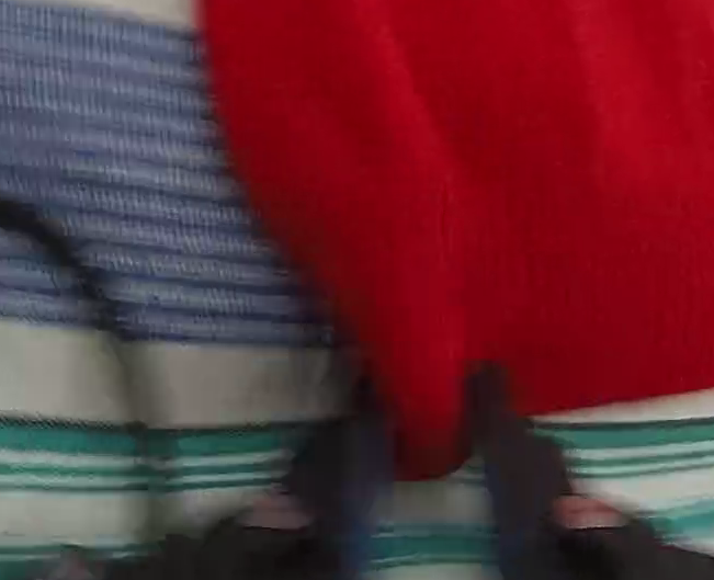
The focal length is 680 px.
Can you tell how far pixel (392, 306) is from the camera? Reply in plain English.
Maybe 113 millimetres.
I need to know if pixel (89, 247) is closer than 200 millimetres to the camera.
Yep.
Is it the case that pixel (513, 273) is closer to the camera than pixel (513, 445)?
Nope.
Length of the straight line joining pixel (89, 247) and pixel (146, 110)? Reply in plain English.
Estimated: 24 millimetres.
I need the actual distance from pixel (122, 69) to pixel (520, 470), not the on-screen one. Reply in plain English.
My estimate is 89 millimetres.
